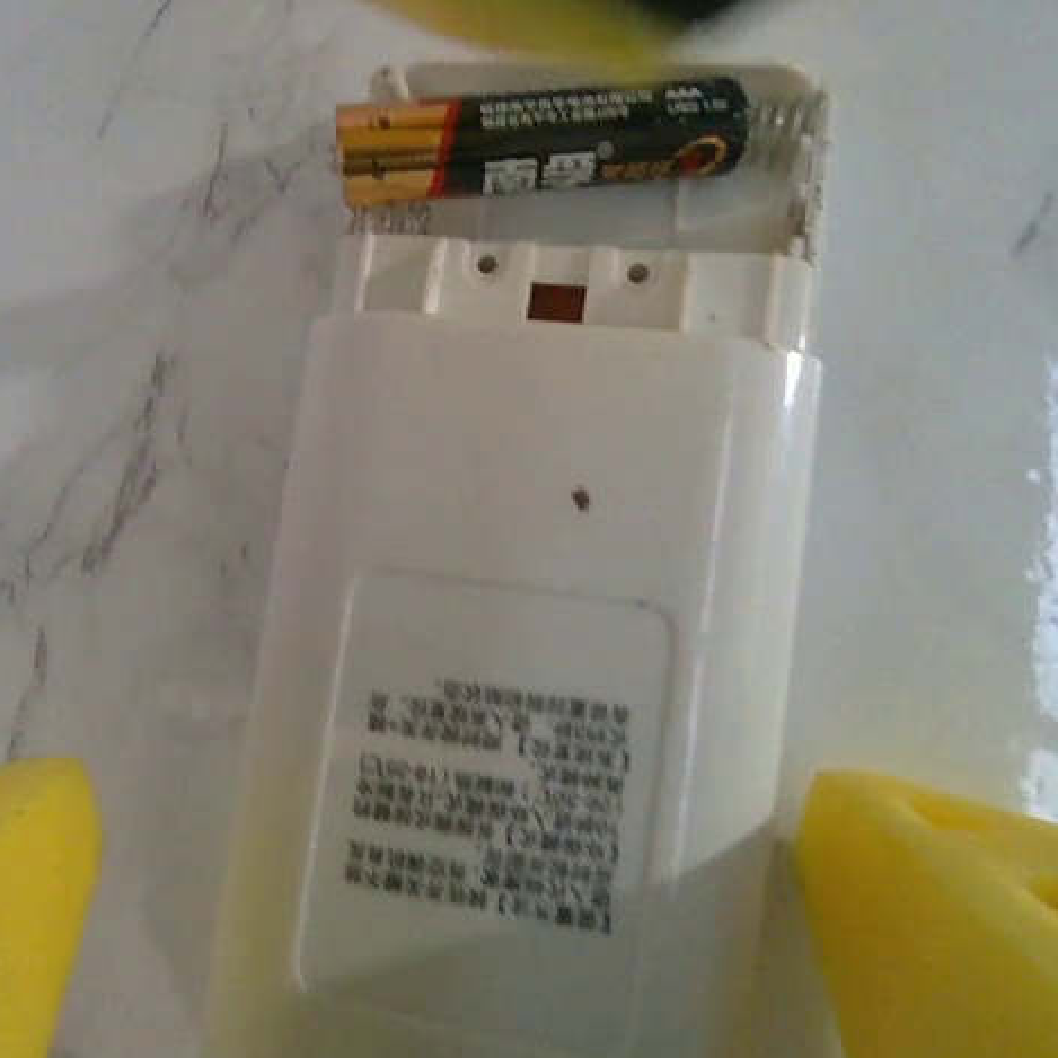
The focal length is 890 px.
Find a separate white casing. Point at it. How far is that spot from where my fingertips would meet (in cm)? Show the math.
Where the fingertips would meet: pixel (450, 813), depth ~ 9.5 cm
Separate white casing: pixel (526, 655), depth ~ 8.3 cm
Ahead = object depth - fingertip depth = 8.3 - 9.5 = -1.2 cm
Right of the fingertips ~ 0.7 cm
Down from the fingertips ~ -1.9 cm
Distance = sqrt(ahead**2 + right**2 + down**2) = sqrt((-1.2)**2 + 0.7**2 + (-1.9)**2) = 2.4 cm
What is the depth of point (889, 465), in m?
0.096
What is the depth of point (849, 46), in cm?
10.1
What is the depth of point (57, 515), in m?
0.116
